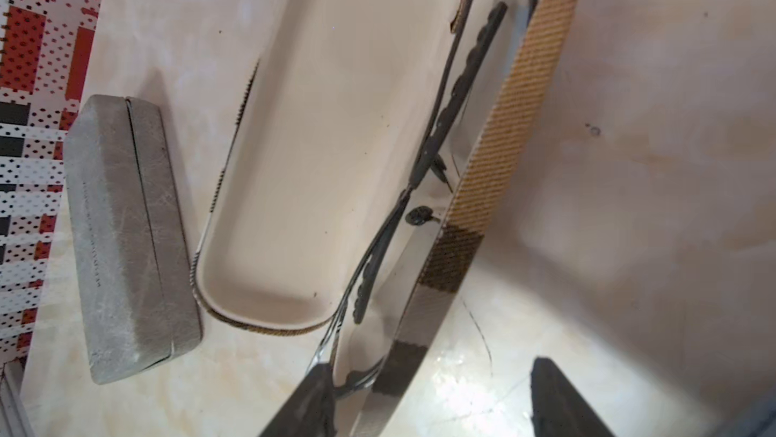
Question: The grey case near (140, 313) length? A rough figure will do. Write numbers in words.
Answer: Sixteen centimetres.

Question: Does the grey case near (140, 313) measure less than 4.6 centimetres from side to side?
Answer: No.

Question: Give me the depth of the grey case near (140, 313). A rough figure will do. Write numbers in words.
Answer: Twenty centimetres.

